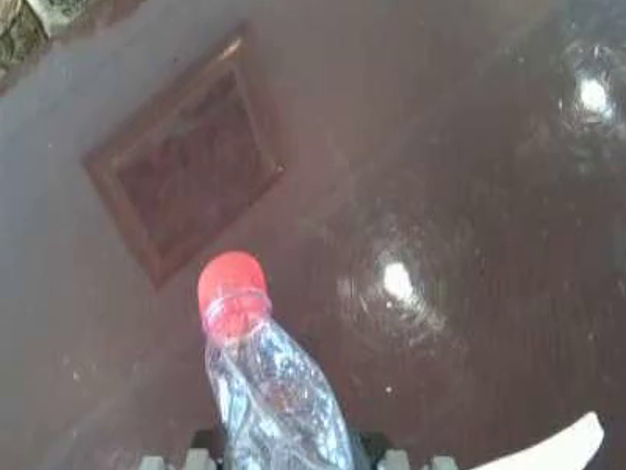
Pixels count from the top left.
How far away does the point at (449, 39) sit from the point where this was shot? Around 33.4 centimeters
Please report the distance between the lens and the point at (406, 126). Around 30.4 centimeters
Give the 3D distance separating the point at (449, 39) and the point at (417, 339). Around 16.4 centimeters
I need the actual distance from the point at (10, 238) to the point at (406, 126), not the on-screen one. Around 28.2 centimeters
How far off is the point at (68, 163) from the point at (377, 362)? Around 27.9 centimeters
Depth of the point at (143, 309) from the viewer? Around 28.3 centimeters
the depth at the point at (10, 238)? Around 34.9 centimeters
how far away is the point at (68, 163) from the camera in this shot Around 38.1 centimeters
